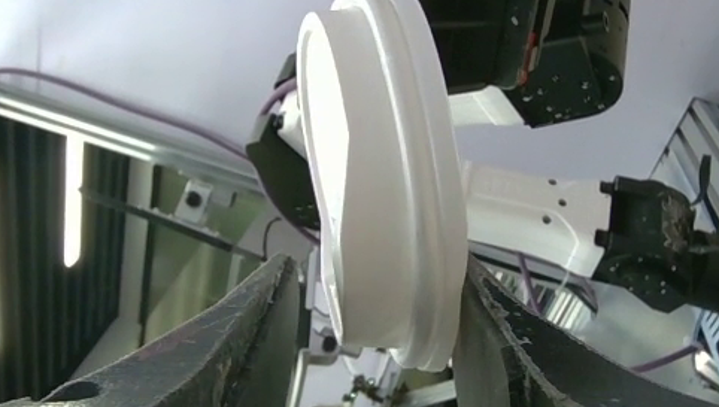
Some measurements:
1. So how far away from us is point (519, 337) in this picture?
about 9.3 cm
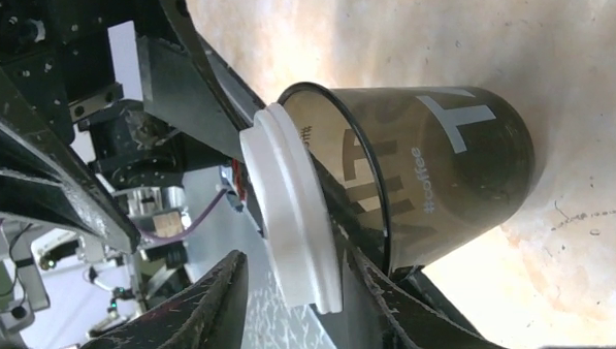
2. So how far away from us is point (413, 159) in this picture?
about 14.4 cm
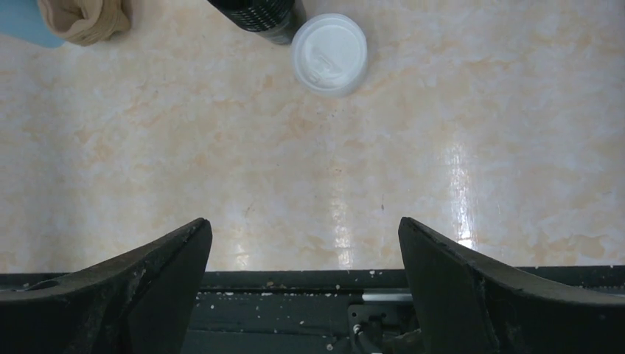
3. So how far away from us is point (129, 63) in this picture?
about 51.4 cm
